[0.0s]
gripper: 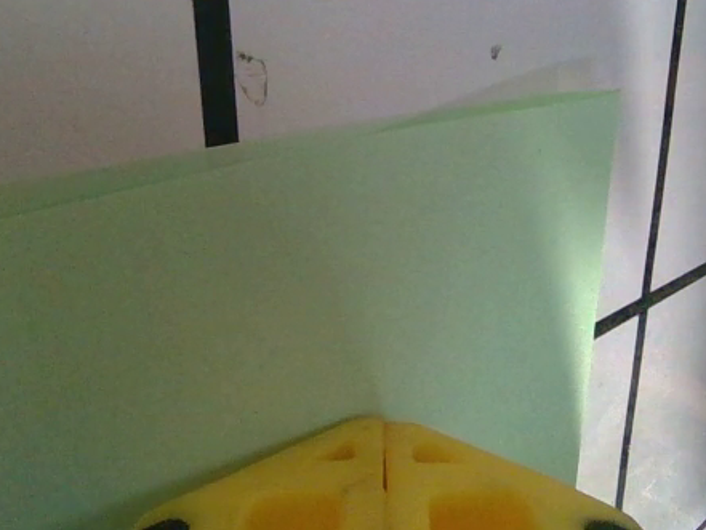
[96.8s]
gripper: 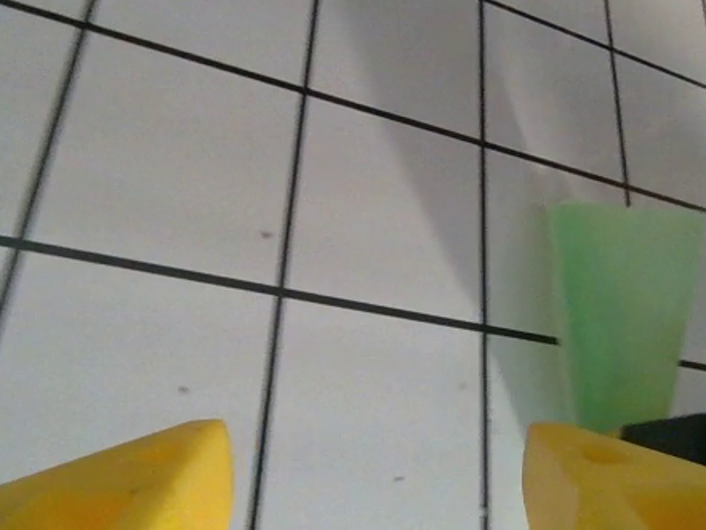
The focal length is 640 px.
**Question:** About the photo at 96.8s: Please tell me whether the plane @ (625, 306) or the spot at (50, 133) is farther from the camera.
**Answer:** The plane @ (625, 306).

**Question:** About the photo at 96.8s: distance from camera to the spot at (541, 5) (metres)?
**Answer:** 0.384 m.

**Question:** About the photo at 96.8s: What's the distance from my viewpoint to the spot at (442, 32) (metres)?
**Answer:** 0.344 m.

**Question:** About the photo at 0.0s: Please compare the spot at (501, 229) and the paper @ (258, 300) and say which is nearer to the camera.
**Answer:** The paper @ (258, 300).

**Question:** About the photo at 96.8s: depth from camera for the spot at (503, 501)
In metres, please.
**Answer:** 0.278 m.

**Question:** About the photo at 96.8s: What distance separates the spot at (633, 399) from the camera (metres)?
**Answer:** 0.305 m.

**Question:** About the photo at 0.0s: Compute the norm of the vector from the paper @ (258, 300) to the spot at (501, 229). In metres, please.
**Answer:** 0.045 m.

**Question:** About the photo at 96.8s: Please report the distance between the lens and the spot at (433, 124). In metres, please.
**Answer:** 0.323 m.

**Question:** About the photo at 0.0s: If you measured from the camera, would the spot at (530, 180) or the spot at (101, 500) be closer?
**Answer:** The spot at (101, 500).

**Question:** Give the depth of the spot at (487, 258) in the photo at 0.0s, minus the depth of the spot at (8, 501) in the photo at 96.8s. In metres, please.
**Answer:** 0.031 m.

